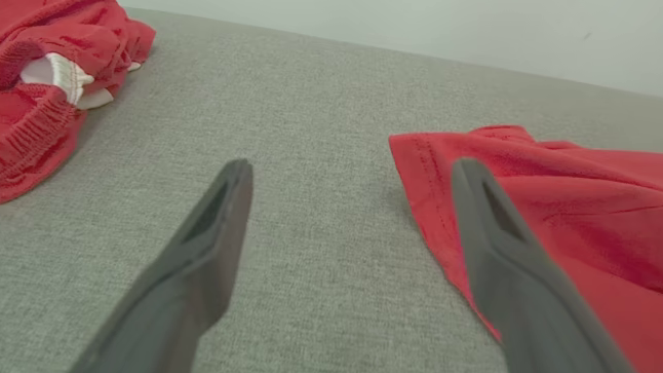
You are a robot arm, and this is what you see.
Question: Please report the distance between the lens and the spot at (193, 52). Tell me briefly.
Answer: The estimated depth of the spot at (193, 52) from the camera is 37.5cm.

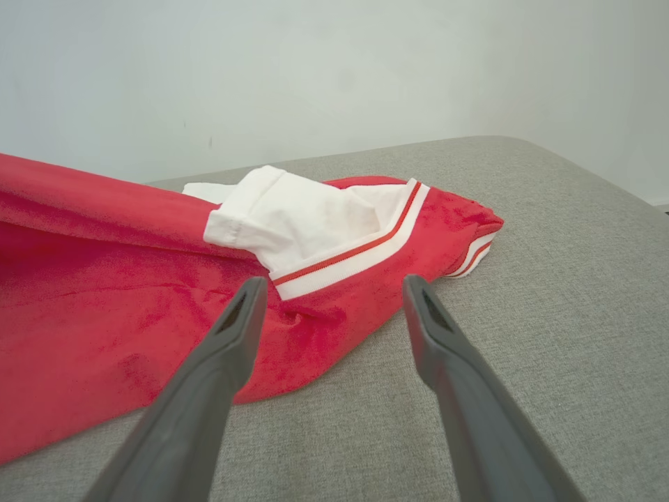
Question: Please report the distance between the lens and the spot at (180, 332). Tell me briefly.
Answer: The estimated depth of the spot at (180, 332) from the camera is 20.5cm.

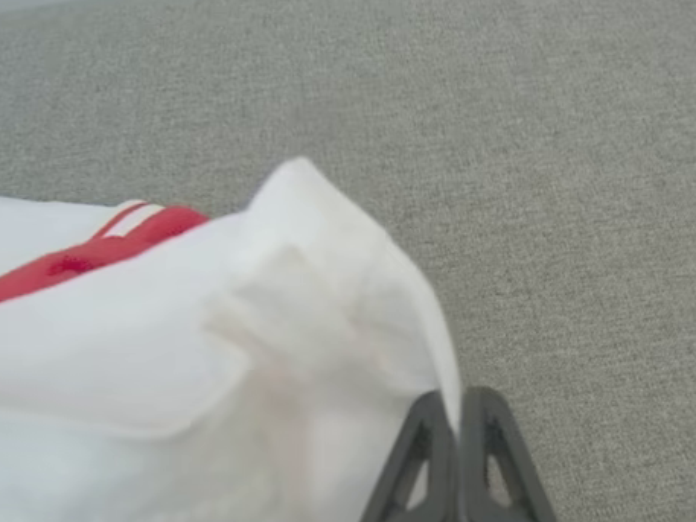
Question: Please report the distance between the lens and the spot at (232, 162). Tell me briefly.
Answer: The estimated depth of the spot at (232, 162) from the camera is 25.5cm.

